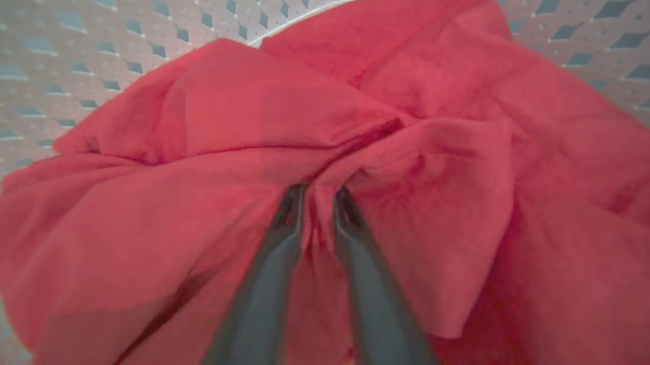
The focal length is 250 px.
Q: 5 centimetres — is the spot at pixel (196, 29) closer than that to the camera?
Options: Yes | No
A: No
